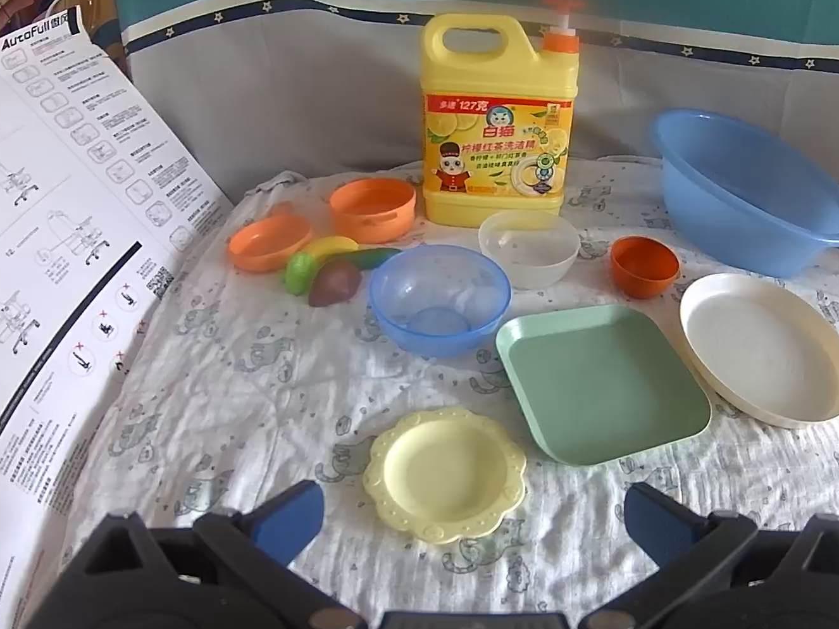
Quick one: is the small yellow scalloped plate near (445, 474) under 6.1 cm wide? no
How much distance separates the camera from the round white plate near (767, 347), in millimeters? 373
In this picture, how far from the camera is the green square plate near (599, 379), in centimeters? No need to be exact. 34
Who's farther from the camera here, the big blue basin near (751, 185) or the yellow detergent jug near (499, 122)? big blue basin
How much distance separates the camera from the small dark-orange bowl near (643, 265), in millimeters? 422
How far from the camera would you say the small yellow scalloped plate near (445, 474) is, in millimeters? 288
